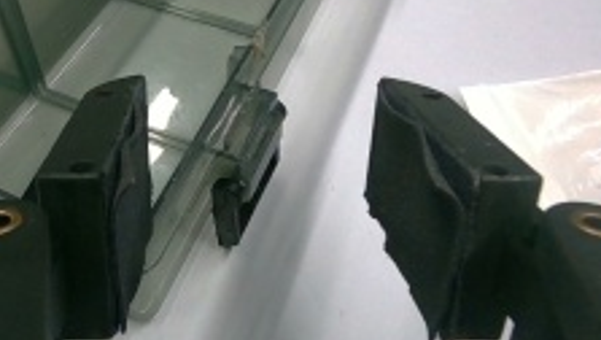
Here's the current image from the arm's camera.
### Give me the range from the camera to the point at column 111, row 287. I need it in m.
It's 0.078m away.

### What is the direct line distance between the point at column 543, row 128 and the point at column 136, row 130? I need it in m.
About 0.121m, straight-line.

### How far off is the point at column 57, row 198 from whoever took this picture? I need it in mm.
73mm from the camera.

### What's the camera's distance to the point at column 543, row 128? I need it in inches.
Depth: 6.7in.

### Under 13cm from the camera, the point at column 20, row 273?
Yes.

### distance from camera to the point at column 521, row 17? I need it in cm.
Looks like 20.0cm.

